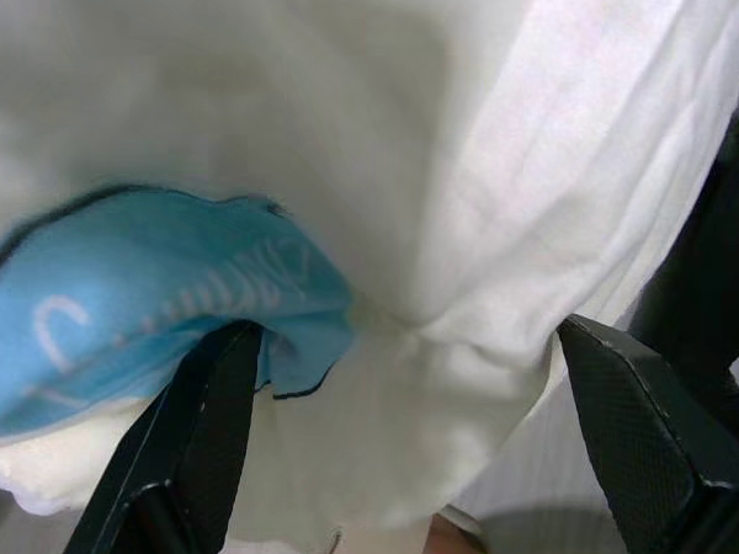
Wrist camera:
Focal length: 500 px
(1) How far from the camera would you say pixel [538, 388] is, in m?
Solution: 0.120 m
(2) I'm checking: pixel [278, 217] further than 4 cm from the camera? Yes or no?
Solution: yes
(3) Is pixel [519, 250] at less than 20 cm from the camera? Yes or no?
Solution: yes
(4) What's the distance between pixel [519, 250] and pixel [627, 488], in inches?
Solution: 1.8 in
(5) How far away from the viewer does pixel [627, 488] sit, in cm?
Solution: 8.4 cm
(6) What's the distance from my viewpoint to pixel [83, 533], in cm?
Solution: 6.8 cm
